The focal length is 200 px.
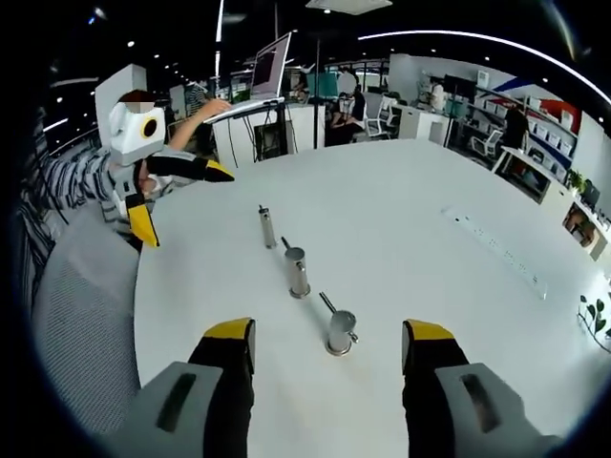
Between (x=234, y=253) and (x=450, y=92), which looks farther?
(x=450, y=92)

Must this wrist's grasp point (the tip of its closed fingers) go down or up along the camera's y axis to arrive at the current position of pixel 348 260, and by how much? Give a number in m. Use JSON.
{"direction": "up", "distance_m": 0.025}

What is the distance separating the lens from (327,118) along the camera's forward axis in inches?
84.20

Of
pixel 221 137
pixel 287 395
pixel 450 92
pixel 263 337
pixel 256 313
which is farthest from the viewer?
pixel 450 92

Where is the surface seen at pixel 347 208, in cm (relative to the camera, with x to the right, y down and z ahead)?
(5.5, -4.5, 36.4)

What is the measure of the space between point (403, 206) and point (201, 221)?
392 mm

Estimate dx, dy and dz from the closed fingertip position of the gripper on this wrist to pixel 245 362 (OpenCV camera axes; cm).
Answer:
(-3.6, -0.5, -5.4)

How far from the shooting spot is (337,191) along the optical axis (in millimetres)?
413

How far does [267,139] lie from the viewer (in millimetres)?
2431

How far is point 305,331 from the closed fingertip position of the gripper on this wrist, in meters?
0.08

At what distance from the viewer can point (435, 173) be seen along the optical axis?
0.52 metres

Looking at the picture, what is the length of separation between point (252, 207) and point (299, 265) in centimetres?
22.9

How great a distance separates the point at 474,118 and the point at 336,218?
17.886 feet

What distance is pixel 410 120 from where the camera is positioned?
106.43 inches

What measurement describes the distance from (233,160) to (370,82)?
15.106 feet

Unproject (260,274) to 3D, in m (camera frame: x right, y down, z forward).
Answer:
(-0.076, 0.054, 0.254)

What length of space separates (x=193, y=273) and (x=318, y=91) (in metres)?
1.80

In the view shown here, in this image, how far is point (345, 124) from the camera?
2132mm

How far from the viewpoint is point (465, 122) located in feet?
11.01

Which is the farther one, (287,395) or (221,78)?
(221,78)

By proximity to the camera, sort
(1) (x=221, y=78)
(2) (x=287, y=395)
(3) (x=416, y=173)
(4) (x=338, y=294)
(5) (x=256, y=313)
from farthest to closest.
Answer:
(1) (x=221, y=78) → (3) (x=416, y=173) → (4) (x=338, y=294) → (5) (x=256, y=313) → (2) (x=287, y=395)

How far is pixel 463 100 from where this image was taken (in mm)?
2825

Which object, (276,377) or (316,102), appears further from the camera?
(316,102)

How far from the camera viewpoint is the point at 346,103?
6.574 feet

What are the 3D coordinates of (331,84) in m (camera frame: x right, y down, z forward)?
(0.119, -1.281, 1.397)

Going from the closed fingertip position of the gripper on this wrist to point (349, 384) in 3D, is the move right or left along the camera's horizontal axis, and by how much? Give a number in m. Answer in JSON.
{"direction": "right", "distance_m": 0.026}

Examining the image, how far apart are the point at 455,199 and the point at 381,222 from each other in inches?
9.50
